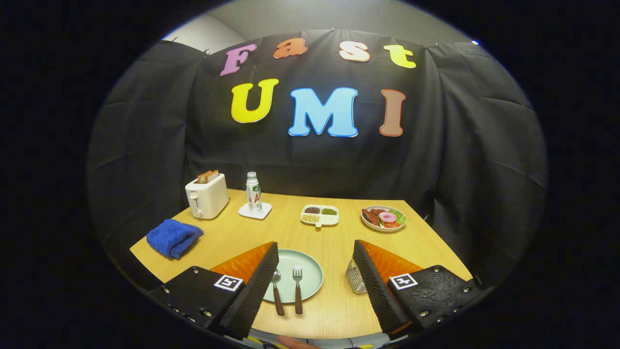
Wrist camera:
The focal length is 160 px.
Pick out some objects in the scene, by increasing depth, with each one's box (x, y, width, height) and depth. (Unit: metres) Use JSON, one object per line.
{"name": "metal grater", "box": [346, 259, 21, 35], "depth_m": 0.305}
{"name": "light green plate", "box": [264, 249, 60, 54], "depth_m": 0.325}
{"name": "fork", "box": [293, 265, 10, 49], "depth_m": 0.364}
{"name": "white toaster", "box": [185, 173, 45, 46], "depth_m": 0.542}
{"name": "plate of food", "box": [361, 206, 46, 26], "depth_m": 0.622}
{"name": "white bottle", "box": [246, 172, 17, 43], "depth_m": 0.624}
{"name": "white divided food tray", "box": [300, 205, 39, 23], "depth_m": 0.630}
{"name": "colorful letter", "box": [288, 88, 70, 49], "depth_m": 0.751}
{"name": "colorful letter", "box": [379, 89, 27, 48], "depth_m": 0.752}
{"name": "colorful letter", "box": [231, 79, 48, 44], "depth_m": 0.808}

